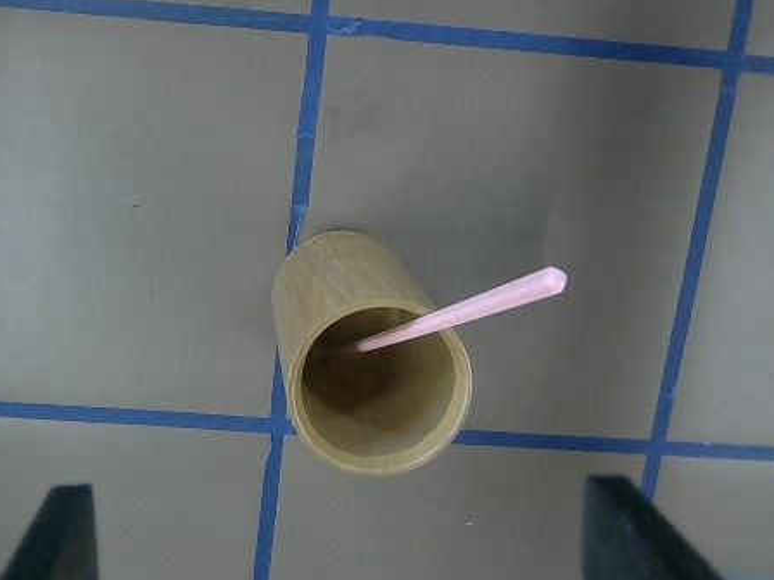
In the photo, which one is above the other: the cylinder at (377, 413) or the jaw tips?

The cylinder at (377, 413).

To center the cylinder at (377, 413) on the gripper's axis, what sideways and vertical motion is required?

3.8 cm to the right and 6.7 cm down.

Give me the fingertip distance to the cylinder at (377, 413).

Approx. 24.7 cm.

